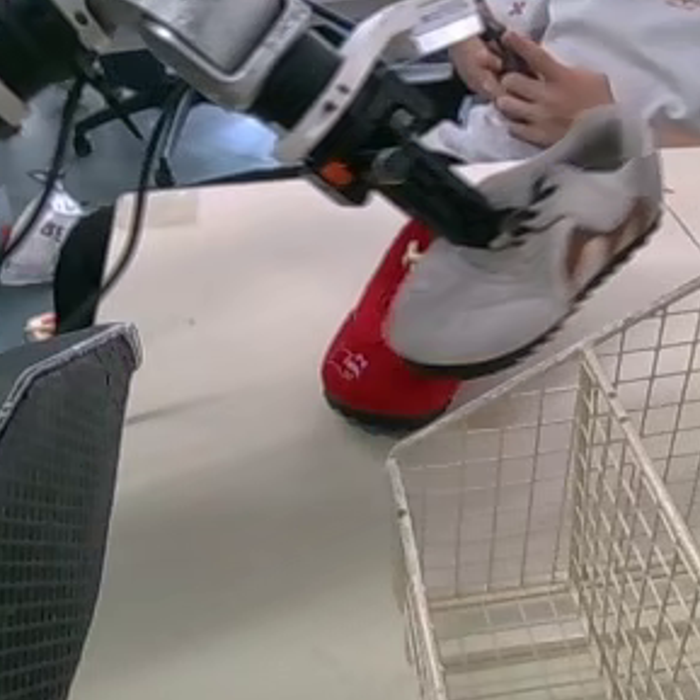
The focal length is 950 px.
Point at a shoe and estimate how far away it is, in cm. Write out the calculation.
Pixel: (473, 311)
Edges: (411, 364), (643, 131)
Apparent size = sqrt((643 - 411)^2 + (364 - 131)^2) = 329 px
Physical size: about 14.9 cm
Depth = focal length * physical size / apparent size = 950 * 14.9 / 329 = 43.0 cm
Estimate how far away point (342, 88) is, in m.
0.399
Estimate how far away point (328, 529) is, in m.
0.424
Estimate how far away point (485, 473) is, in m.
0.447
